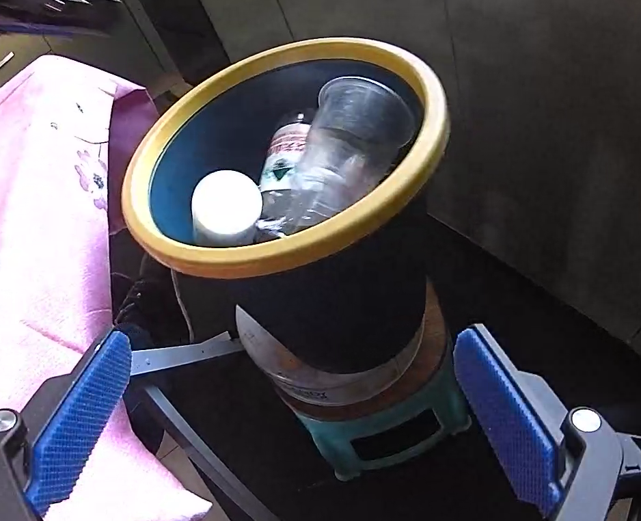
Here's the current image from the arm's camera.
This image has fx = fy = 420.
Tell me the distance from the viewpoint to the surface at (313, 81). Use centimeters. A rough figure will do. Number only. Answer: 35
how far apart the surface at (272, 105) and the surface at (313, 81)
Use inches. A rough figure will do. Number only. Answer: 2
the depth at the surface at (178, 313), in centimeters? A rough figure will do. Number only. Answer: 87
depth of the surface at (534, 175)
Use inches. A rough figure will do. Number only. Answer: 22
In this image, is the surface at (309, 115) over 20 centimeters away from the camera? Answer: yes
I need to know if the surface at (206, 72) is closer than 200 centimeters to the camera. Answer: yes
